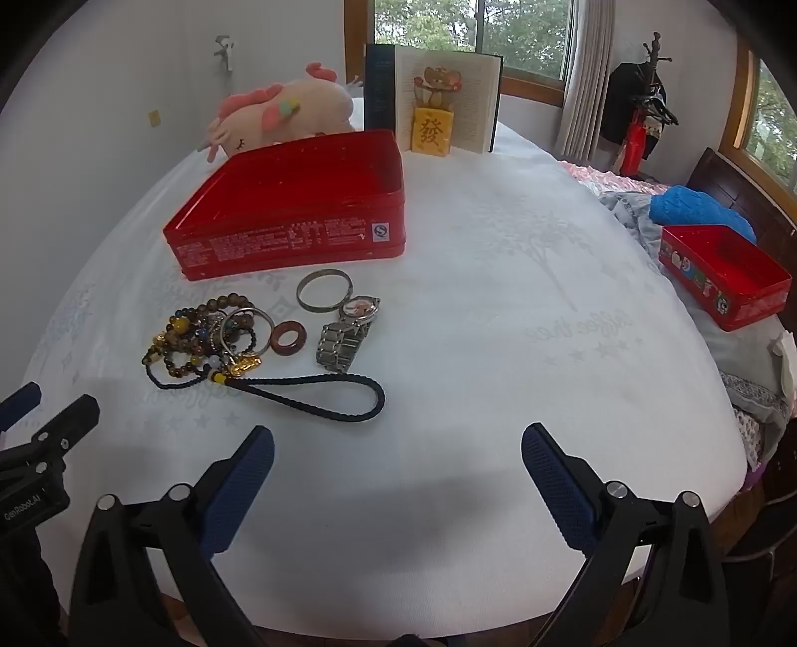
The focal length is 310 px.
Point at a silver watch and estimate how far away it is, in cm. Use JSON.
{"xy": [341, 338], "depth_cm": 21.0}
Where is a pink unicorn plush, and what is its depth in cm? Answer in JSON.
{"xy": [311, 106], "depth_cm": 43.7}
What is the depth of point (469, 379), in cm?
20.0
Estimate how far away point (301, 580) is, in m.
0.122
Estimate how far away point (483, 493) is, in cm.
15.3
